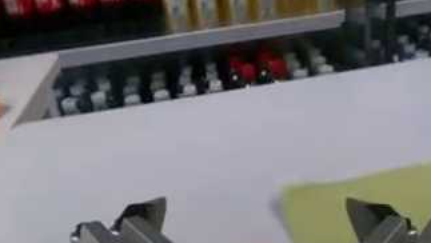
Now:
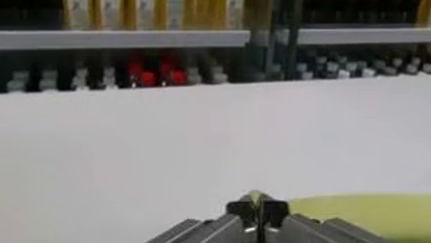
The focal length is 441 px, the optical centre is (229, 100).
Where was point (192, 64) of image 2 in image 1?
[289, 50]
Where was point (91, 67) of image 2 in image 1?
[194, 63]
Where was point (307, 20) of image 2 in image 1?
out of view
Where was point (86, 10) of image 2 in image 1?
[185, 13]
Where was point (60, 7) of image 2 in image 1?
[162, 13]
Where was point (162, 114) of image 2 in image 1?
[269, 110]
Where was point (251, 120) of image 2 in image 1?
[356, 109]
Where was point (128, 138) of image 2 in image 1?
[242, 136]
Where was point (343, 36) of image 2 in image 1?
out of view
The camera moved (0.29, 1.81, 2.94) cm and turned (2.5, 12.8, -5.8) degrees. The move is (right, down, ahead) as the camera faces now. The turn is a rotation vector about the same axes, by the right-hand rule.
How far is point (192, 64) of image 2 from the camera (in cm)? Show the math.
Match in image 1: (289, 50)
Lens distortion: small
Without the rotation = (289, 50) rotated by (-2.5, -12.8, 5.8) degrees = (194, 71)
Parallax in y = 71 − 64 = 7 px, too small to triangulate
Depth by eye ≈ 126.8 cm
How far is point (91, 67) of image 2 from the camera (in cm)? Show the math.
Match in image 1: (194, 63)
Lens distortion: small
Without the rotation = (194, 63) rotated by (-2.5, -12.8, 5.8) degrees = (95, 73)
Parallax in y = 73 − 67 = 6 px, too small to triangulate
Depth by eye ≈ 117.4 cm
